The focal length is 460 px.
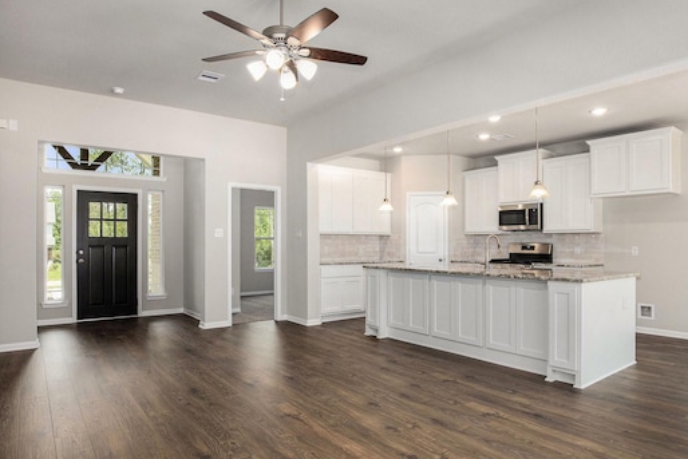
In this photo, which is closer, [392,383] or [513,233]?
[392,383]

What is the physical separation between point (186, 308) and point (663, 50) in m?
7.12

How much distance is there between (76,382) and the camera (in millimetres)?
4001

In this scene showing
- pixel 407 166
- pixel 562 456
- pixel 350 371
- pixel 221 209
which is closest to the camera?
pixel 562 456

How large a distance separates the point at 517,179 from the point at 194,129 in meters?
4.81

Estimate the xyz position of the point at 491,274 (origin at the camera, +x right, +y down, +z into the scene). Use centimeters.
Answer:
(141, 43, 437)

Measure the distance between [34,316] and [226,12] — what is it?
13.4 ft

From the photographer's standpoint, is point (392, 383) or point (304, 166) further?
point (304, 166)

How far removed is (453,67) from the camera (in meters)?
4.40

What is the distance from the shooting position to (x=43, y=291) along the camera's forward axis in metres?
6.76

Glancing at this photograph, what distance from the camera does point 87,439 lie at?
111 inches

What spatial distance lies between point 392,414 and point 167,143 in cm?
465

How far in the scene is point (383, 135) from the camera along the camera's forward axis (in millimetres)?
5244

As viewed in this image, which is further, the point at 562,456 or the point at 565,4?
the point at 565,4

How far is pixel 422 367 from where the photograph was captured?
441 cm

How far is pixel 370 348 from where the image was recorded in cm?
523

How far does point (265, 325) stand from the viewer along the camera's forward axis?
669cm

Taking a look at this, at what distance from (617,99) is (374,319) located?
369 cm

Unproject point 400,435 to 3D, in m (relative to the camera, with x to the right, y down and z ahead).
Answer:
(0.36, 1.29, 2.86)

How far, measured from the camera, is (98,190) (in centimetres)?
710

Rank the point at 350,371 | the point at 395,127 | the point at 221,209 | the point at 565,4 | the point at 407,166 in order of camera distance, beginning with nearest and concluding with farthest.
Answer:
1. the point at 565,4
2. the point at 350,371
3. the point at 395,127
4. the point at 221,209
5. the point at 407,166

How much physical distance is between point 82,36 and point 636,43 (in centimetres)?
436

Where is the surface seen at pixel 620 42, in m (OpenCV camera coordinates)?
(1.91, -1.29, 3.22)
